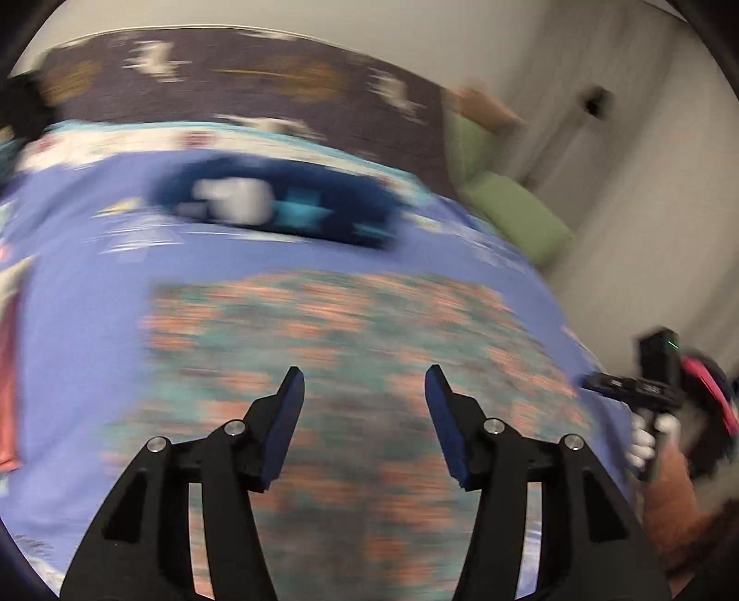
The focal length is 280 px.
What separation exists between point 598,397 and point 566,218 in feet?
3.514

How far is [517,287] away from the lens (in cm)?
52.4

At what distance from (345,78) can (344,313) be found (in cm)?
107.3

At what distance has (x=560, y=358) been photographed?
0.395 m

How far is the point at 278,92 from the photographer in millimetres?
760

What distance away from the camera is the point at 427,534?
13.4 centimetres

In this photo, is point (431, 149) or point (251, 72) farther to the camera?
point (431, 149)

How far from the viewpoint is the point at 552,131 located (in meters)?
1.060

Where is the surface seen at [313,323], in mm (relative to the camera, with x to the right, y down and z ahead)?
(-44, 21, 235)

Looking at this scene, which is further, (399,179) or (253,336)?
(399,179)

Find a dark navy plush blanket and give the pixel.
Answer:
(277, 204)

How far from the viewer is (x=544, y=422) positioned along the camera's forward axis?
25.2 centimetres

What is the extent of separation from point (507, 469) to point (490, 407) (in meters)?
0.213

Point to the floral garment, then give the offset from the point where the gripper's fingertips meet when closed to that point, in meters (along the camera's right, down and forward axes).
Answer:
(333,333), offset (-0.027, -0.006, 0.105)

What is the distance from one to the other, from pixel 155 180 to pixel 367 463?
574 millimetres

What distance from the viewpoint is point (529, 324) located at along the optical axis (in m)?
0.428

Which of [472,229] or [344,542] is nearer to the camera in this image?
[344,542]

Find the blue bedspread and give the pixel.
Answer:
[79, 324]

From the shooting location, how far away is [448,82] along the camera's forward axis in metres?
1.121

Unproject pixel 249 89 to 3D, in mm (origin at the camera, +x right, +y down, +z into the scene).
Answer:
(-394, -706, 705)
